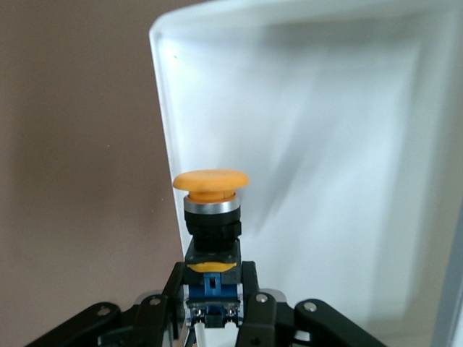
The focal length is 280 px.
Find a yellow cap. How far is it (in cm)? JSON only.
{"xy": [207, 186], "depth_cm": 13.8}
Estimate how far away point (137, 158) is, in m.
0.384
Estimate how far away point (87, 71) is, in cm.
34.7
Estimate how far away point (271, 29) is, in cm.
25.1
